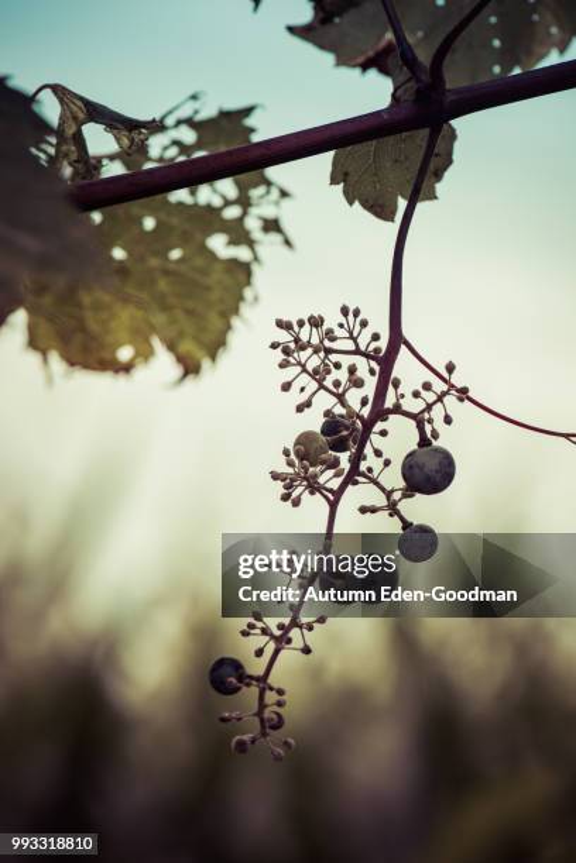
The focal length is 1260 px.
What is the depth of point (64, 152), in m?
0.34
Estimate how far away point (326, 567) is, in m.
0.30
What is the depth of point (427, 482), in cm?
30.3
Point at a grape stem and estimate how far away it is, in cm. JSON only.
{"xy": [369, 422], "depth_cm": 29.7}
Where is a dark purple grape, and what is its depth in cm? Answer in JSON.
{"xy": [428, 470], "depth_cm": 30.4}
